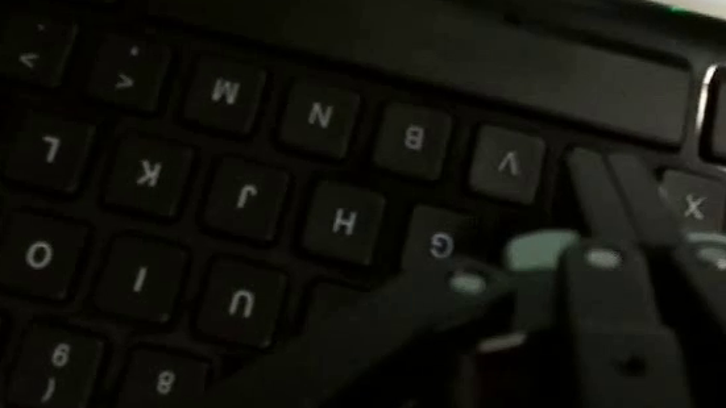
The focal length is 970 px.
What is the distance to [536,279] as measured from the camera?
0.133 metres

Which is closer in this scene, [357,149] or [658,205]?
[658,205]

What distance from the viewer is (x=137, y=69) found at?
0.619ft

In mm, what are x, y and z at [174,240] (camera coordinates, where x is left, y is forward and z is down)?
(35, 186, 7)

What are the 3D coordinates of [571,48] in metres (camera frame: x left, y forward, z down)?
(-0.042, 0.193, -0.032)

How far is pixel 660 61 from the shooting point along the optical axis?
0.194m

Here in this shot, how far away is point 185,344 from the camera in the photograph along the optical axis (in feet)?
0.598

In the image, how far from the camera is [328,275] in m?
0.185

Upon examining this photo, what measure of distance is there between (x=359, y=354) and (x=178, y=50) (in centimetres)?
10.2

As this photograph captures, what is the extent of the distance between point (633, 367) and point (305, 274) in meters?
0.096

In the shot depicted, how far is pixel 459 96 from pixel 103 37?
0.071 metres

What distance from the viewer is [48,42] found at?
18.9 centimetres

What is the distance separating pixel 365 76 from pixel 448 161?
24 mm

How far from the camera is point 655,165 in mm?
191

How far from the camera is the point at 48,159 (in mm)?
185

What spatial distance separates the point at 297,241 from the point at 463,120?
0.041 m

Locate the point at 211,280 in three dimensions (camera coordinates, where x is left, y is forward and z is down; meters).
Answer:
(0.028, 0.182, 0.014)

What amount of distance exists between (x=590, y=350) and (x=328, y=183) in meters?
0.093

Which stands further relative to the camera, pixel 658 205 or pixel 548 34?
pixel 548 34

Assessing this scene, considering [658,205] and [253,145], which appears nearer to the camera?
[658,205]

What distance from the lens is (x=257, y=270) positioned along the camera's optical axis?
0.601ft
